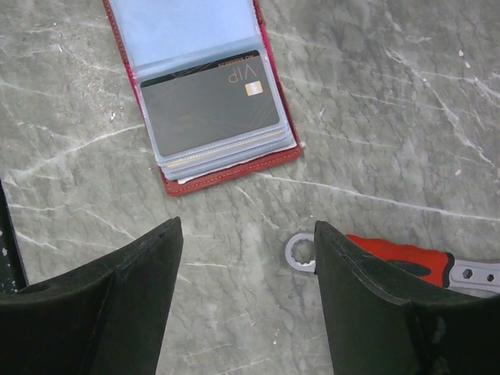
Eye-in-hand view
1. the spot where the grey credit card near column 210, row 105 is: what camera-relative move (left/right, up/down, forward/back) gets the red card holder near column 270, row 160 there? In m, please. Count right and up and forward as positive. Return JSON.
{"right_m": -0.042, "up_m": 0.037, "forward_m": -0.019}
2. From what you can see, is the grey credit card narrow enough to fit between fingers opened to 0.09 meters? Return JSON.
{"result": true}
